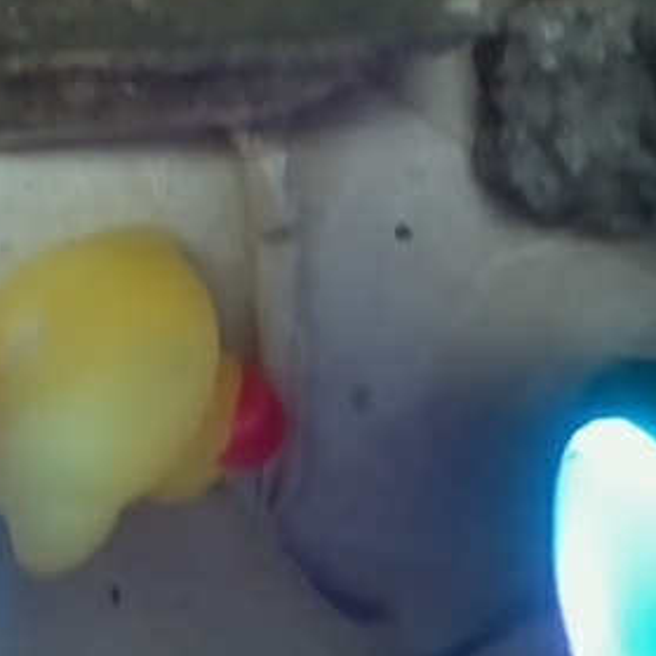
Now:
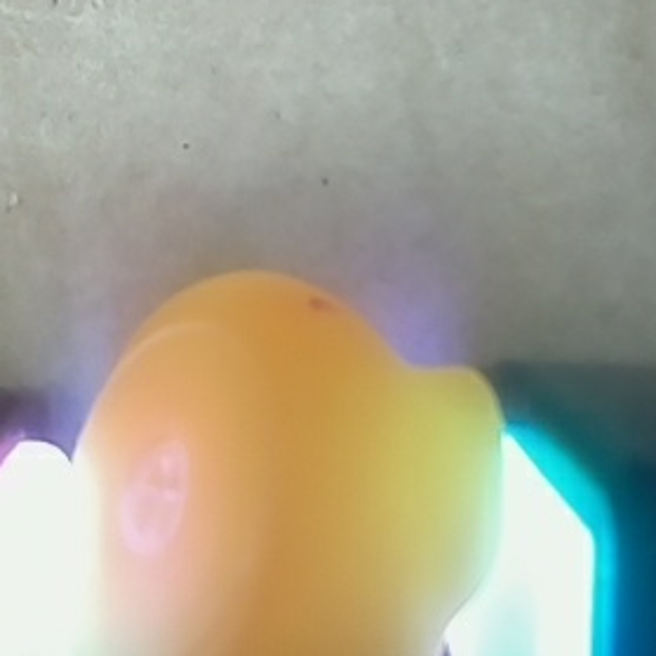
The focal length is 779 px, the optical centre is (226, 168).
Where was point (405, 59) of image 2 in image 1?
out of view
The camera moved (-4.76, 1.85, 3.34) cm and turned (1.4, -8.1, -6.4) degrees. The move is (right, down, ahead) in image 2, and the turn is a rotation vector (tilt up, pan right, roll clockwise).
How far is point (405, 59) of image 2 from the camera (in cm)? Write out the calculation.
Match in image 1: out of view, so can't triangulate
Depth ≈ 6.3 cm
